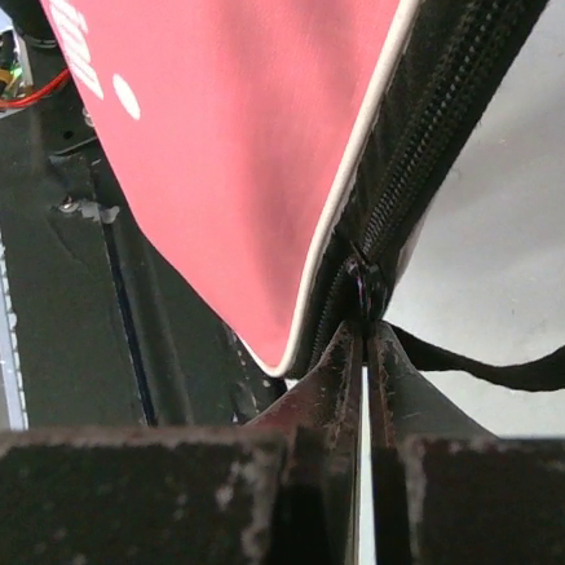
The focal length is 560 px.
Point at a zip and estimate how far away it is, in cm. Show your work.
Pixel: (409, 167)
Edges: (397, 141), (448, 168)
Size in pixels = √((448 - 397)² + (168 - 141)²) = 58 px
Real size ≈ 1.0 cm
Distance from the camera = focal length · real size / size in pixels = 560 · 1.0 / 58 = 9.7 cm
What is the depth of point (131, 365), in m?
0.272
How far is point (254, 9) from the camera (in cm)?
9.4
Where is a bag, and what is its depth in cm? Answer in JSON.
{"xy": [287, 113], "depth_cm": 10.5}
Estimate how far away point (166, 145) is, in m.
0.139
